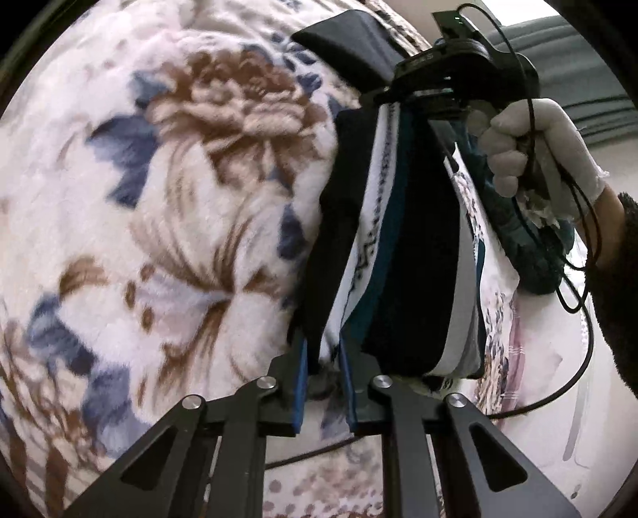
How far is the spot at pixel (128, 234) from me, looking through this camera? Give it in centimetres. -> 8.7
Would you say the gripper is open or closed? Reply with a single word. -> Open
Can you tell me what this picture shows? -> A gripper with blue-lined fingers is at a dark striped piece of folded fabric on a floral blanket, while a white-gloved hand holds a black cabled device on the far side.
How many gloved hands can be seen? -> One
From where the camera sits, does the floral blanket near (167, 222) lie nearer than the spot at pixel (306, 119)? Answer yes or no. -> Yes.
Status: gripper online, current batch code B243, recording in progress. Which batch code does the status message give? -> B243
